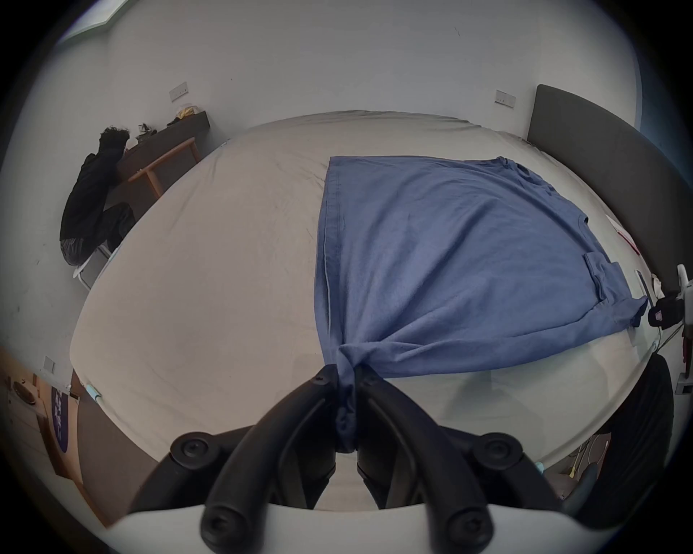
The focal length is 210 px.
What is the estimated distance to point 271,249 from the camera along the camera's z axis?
0.877 feet

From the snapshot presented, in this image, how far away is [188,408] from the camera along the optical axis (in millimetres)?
142

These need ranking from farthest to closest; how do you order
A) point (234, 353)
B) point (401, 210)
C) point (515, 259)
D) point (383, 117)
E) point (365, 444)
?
point (383, 117) > point (401, 210) > point (515, 259) > point (234, 353) > point (365, 444)

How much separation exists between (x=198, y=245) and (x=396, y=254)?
31.8cm

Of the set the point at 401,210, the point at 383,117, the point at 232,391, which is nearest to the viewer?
the point at 232,391

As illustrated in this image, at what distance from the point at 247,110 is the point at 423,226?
1404mm

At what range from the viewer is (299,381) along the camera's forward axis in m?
0.16

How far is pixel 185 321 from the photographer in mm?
205

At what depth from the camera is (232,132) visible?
1027 mm

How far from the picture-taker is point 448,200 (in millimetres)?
304

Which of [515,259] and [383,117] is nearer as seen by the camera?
[515,259]

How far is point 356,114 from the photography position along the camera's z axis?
0.87 metres

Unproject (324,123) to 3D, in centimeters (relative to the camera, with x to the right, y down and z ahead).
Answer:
(-10.2, -69.9, 75.9)

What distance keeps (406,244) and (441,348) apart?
145mm

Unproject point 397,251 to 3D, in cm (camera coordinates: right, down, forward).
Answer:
(6.0, -3.1, 23.4)

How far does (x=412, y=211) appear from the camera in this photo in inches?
11.36

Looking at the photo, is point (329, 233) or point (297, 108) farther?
point (297, 108)

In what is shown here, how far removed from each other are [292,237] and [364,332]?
0.17 m

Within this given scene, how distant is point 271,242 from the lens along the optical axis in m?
0.28

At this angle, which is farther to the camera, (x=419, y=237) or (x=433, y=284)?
(x=419, y=237)

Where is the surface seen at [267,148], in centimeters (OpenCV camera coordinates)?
(-27.2, -44.5, 58.1)

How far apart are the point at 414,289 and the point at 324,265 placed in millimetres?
105

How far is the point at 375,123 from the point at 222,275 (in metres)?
0.86
